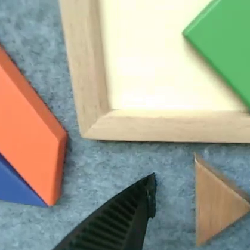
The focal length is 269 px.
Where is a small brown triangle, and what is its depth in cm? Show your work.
Location: (216, 203)
Opposite edges: (195, 199), (249, 197)
Apparent span = √((249 − 195)² + (199 − 197)²) = 54 px
Real span ≈ 2.3 cm
Depth = focal length × real span / apparent span = 269 × 2.3 / 54 = 11.5 cm
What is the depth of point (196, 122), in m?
0.101
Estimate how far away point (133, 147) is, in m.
0.113
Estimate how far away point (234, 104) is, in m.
0.100
